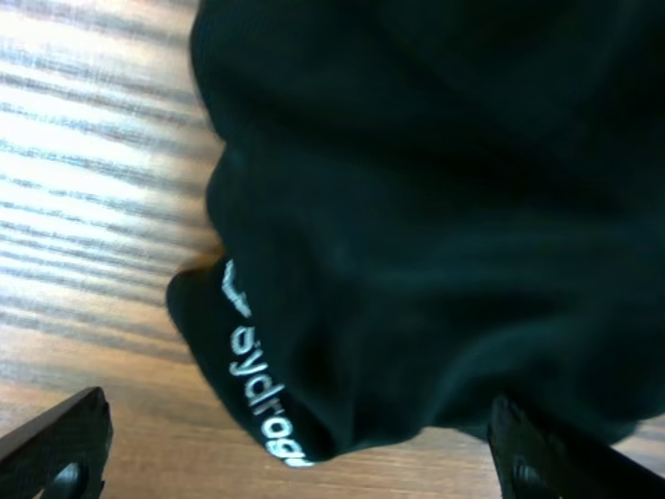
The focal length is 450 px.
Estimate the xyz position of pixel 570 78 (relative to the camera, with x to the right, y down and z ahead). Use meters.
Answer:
(0.047, -0.034, 0.091)

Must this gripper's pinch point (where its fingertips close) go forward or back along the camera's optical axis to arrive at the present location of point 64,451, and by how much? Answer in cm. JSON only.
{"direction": "back", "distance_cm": 2.0}

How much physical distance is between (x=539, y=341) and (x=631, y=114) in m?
0.07

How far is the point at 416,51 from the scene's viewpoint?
0.09m

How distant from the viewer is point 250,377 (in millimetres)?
108

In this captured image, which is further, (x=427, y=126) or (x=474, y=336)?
(x=474, y=336)

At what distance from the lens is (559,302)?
0.13 metres

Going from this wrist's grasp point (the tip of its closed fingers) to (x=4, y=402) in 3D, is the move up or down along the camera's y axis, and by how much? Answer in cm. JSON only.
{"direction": "down", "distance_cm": 1.8}

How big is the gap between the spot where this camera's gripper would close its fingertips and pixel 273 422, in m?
0.02

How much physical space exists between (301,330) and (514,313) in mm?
60

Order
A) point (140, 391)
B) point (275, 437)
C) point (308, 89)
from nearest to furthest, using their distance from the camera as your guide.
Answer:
point (308, 89) < point (275, 437) < point (140, 391)

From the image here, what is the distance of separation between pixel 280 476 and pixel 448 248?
0.13 metres

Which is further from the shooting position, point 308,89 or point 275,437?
point 275,437

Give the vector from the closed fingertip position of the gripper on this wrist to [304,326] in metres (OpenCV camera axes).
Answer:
(0.000, -0.016, 0.013)

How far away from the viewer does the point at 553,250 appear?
0.370 ft

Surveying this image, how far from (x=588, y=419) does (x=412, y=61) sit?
0.12 metres

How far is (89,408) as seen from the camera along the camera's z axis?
0.08 metres

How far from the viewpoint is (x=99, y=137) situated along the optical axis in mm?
95

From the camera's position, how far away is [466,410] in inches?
5.60

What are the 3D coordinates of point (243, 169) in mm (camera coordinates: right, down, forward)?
(-18, -16, 90)

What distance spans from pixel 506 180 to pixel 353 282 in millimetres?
42

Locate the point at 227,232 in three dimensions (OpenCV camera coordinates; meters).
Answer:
(-0.022, -0.004, 0.093)

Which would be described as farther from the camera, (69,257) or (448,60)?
(69,257)

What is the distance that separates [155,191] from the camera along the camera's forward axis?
0.340 feet

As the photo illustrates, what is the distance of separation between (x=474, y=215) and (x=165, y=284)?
8.1 cm

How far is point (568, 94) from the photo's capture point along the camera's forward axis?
93mm

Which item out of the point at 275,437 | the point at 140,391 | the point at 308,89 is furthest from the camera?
the point at 140,391
